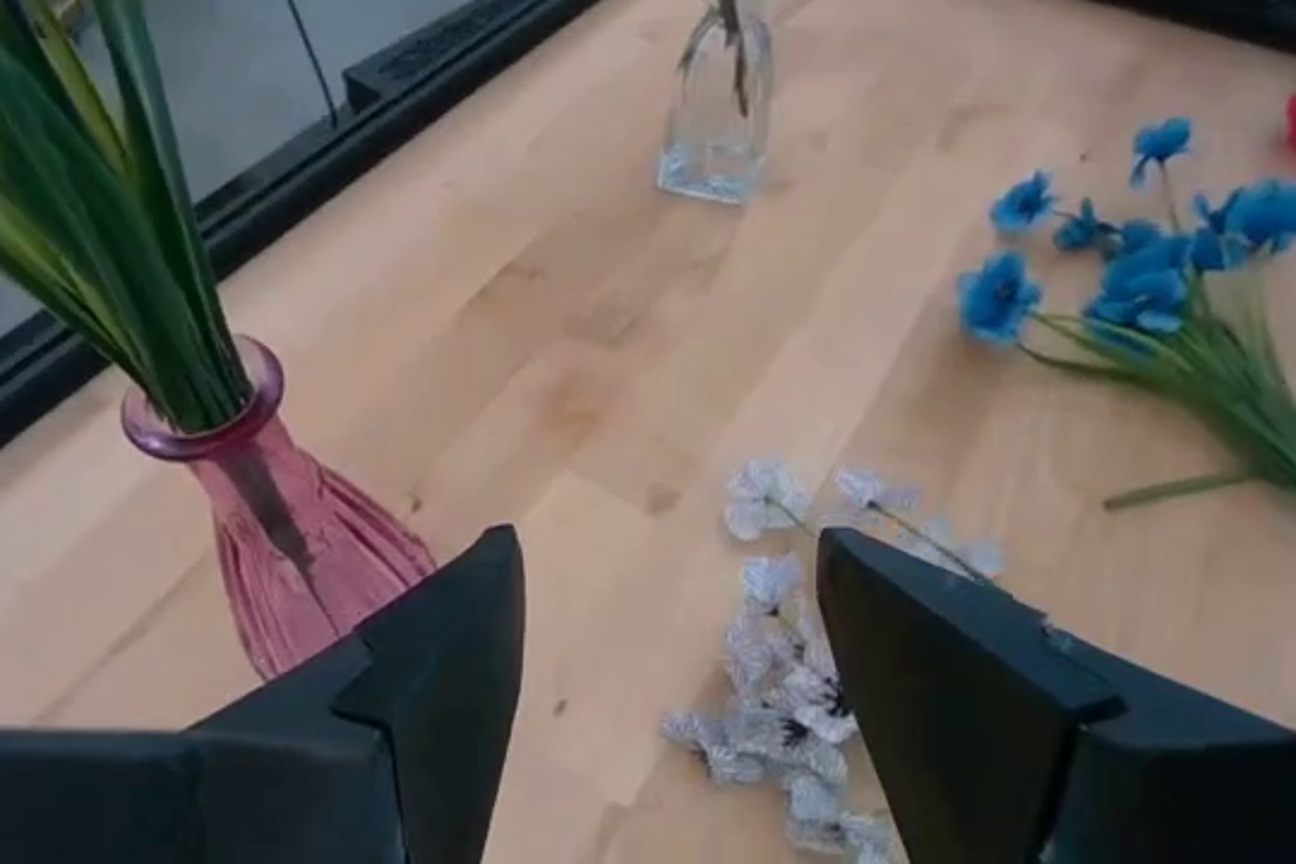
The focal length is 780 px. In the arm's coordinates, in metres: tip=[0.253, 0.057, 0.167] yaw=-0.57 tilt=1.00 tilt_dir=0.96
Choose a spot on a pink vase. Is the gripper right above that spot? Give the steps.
Pink vase: at (267, 519)
Where the gripper would land: (603, 827)
Offset right in the picture ~ -0.090 m
Offset up in the picture ~ 0.051 m
Picture right, in the arm's axes = (cos(yaw), sin(yaw)) = (cos(-0.57), sin(-0.57)) = (0.842, -0.540)
Picture up, in the arm's axes = (-sin(yaw), cos(yaw)) = (0.540, 0.842)
Move = offset right * picture right + offset up * picture up = -0.090 * (0.842, -0.540) + 0.051 * (0.540, 0.842) = (-0.048, 0.092) m
Target = tip + move = (0.253, 0.057) + (-0.048, 0.092) = (0.205, 0.149) m
Distance to move = sqrt((-0.048)**2 + 0.092**2) = 0.104 m
Lined up (within 0.02 m)? 0.104 >= 0.02, so no
